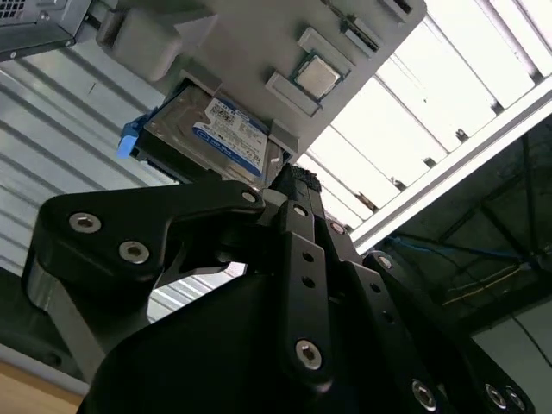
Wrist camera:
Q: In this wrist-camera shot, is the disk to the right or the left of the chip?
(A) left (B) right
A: (A) left
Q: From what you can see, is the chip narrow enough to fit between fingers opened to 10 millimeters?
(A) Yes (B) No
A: (B) No
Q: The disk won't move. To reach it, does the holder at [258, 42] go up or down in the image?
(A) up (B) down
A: (B) down
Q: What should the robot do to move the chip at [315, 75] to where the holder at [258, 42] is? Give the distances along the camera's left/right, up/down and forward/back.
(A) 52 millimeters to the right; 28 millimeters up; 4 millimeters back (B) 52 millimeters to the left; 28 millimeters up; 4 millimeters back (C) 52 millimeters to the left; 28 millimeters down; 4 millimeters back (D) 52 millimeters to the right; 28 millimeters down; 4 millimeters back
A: (B) 52 millimeters to the left; 28 millimeters up; 4 millimeters back
